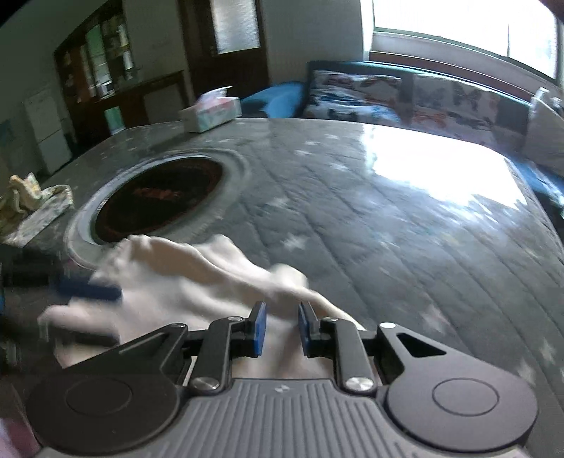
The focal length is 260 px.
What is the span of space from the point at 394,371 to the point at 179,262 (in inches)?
7.59

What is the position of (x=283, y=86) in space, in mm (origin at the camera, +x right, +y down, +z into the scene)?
(9, -1060, 1540)

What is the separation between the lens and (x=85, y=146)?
3370 millimetres

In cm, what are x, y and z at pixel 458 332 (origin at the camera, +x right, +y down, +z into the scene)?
(13.8, 6.9, 16.2)

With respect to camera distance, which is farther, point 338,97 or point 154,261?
point 338,97

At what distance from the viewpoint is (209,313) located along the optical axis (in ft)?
0.52

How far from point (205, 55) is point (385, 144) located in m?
2.58

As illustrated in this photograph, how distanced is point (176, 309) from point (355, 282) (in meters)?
0.14

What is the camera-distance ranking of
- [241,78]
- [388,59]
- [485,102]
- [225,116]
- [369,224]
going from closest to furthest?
[369,224], [225,116], [485,102], [388,59], [241,78]

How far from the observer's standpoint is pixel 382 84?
4.600 feet

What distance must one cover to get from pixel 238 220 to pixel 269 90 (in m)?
1.53

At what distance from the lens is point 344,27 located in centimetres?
137.7

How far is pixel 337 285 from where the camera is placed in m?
0.21

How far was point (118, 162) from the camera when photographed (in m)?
0.52

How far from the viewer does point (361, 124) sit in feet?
1.63

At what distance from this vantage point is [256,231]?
0.27 metres

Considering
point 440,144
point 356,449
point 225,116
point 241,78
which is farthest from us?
point 241,78

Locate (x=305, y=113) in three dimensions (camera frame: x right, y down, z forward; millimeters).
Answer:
(148, -835, 1522)

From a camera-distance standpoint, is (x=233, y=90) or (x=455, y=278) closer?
(x=455, y=278)

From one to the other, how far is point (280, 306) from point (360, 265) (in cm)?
10.0

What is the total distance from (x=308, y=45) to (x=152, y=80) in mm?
1607

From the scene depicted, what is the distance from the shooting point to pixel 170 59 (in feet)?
6.51
